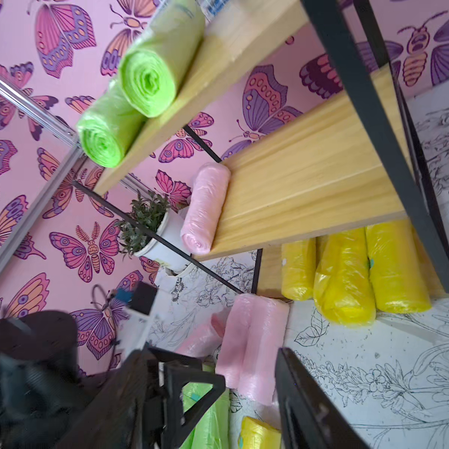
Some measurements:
**Question:** If this photo were rotated 180 degrees, would the yellow roll at (396, 279) end up to the right or left of the green roll at (154, 64)?
[a] left
[b] right
**Answer:** [a]

**Question:** With a barrier placed midway between the yellow roll at (396, 279) and the pink roll at (212, 178), which side of it in the image, right or left, would the arm reach to grab the pink roll at (212, 178)?
[a] right
[b] left
**Answer:** [b]

**Question:** If an editor dragged the two together until they overlapped, respecting occlusion by depth, which of the green roll at (154, 64) or the pink roll at (212, 178) would get covered?
[a] the pink roll
[b] the green roll
**Answer:** [a]

